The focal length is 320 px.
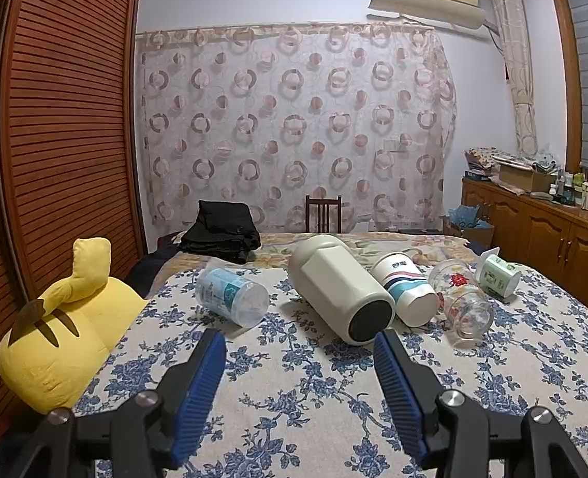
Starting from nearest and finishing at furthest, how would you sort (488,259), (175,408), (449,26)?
(175,408) < (488,259) < (449,26)

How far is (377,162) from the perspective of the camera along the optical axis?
2.098m

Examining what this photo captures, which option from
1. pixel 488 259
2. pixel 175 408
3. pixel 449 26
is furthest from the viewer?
pixel 449 26

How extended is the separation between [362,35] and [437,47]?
55.8cm

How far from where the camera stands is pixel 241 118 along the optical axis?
2002mm

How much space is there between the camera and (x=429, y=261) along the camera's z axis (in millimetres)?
1187

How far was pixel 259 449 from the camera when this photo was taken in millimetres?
198

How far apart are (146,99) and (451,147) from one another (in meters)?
2.210

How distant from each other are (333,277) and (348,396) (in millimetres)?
127

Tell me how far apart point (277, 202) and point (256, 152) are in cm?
36.8

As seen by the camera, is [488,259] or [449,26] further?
[449,26]

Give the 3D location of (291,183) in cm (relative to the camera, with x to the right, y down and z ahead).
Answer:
(-1.6, -37.9, 213.8)

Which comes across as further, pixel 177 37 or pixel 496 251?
pixel 177 37

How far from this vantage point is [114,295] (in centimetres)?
60.9

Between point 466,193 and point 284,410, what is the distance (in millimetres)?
2341

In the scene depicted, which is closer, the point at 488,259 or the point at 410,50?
the point at 488,259

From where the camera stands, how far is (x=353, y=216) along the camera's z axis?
2209 millimetres

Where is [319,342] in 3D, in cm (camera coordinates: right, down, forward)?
(2.7, 11.2, 33.3)

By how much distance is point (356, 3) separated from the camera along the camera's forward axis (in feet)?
5.774

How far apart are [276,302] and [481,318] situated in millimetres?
261

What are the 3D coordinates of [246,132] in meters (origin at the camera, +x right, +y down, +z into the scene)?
(-0.320, -0.713, 2.029)

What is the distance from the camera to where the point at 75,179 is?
799 mm

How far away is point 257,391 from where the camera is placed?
260mm
